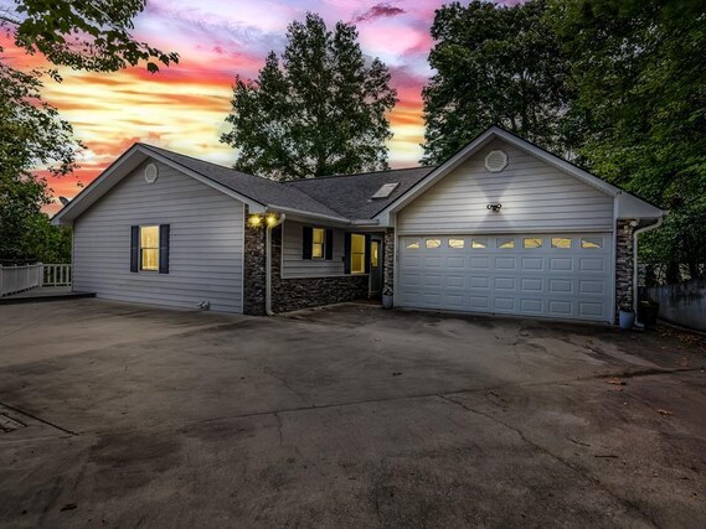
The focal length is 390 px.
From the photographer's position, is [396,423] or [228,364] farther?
[228,364]

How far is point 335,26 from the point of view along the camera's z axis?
30.5m

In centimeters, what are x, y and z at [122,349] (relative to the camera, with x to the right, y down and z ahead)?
(-389, 145, 668)

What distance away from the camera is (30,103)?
1164 cm

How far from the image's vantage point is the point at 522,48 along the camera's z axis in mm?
21234

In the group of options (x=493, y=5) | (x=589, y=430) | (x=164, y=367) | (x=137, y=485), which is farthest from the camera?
(x=493, y=5)

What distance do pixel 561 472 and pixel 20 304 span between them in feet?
49.9

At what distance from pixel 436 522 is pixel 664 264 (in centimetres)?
1433

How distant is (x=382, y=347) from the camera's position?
23.3 ft

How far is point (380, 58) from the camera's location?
30804mm

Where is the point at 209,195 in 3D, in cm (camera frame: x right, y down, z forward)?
(-415, -201, 1135)

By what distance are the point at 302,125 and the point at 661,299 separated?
25348 mm

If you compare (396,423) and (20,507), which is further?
(396,423)

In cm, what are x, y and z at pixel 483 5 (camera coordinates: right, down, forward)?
(768, -1526, 2253)

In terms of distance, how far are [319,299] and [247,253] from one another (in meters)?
3.02

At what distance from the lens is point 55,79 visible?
1158 cm

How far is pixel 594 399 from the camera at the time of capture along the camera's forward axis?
175 inches

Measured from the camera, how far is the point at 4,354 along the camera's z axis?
624 cm

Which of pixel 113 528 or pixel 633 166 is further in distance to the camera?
pixel 633 166

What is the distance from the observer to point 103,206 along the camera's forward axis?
1393cm

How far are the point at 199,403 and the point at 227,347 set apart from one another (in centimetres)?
276

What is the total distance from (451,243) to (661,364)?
20.7 ft

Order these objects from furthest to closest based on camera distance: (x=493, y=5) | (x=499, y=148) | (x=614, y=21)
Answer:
(x=493, y=5) → (x=499, y=148) → (x=614, y=21)
